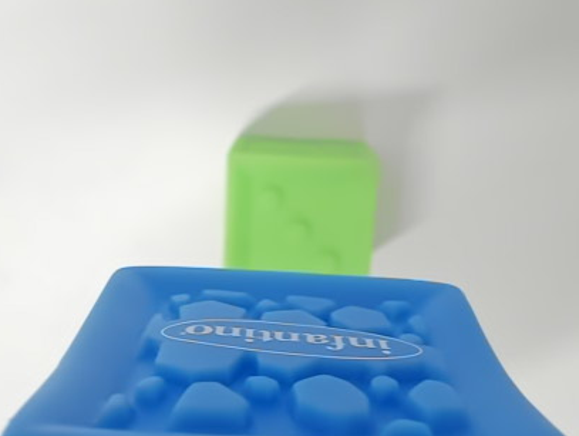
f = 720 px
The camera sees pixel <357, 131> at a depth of 30.1cm.
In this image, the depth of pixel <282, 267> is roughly 26.1cm.
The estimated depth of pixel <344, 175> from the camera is 25.3cm.
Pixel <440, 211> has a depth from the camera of 30.8cm.
